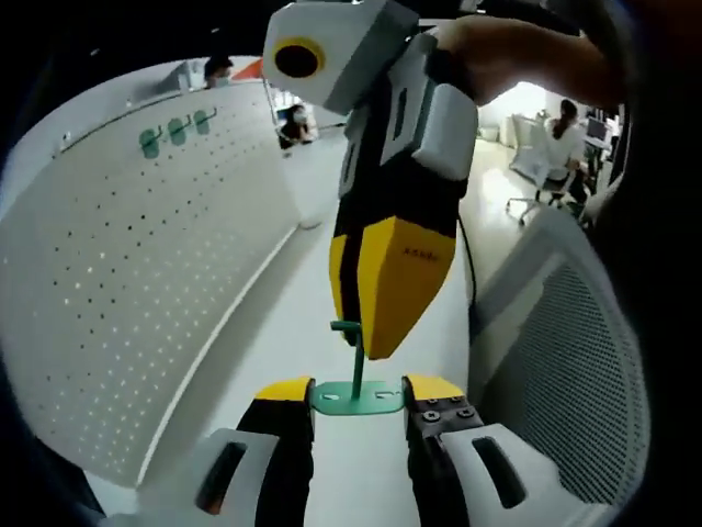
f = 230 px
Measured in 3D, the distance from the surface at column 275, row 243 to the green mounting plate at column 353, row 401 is 452 mm.
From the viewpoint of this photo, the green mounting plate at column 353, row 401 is 92 mm away.
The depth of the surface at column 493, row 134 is 3921 mm.
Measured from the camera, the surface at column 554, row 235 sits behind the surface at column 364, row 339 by 96 mm.
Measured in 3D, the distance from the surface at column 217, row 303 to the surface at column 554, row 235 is 482 mm.
